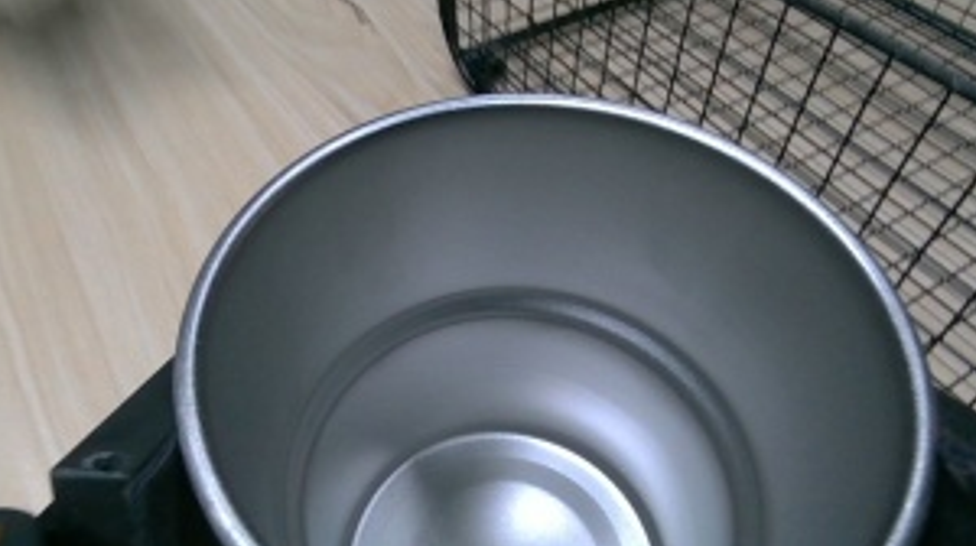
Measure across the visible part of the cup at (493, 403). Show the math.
Actual size ~ 7.1 cm
Opposite edges: (177, 403), (928, 403)
Size in the image = 928 - 177 = 751 px
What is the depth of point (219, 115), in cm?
29.6
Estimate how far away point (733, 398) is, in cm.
9.6
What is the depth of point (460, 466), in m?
0.12
